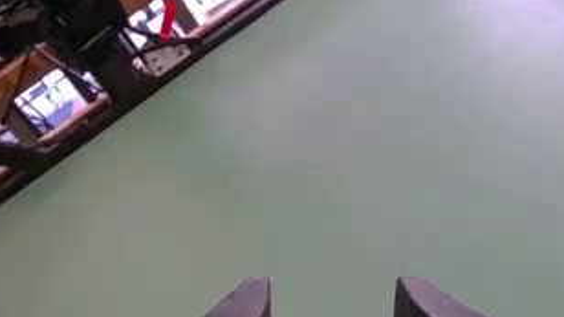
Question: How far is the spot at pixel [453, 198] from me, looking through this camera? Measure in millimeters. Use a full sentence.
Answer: The z-distance from the camera to the spot at pixel [453, 198] is 303 mm.

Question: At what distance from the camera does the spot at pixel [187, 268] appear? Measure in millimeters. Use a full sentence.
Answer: From the lens, the spot at pixel [187, 268] is about 380 mm away.

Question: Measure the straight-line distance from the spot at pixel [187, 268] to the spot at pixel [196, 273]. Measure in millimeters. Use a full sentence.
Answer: The real-world distance between the spot at pixel [187, 268] and the spot at pixel [196, 273] is approximately 13 mm.

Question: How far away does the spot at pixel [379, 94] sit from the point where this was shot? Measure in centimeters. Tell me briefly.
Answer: The spot at pixel [379, 94] sits 43.2 cm from the camera.

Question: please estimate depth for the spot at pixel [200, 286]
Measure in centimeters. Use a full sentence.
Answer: Seen from the camera, the spot at pixel [200, 286] lies at a depth of 35.6 cm.

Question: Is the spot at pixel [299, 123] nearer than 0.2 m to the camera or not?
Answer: no

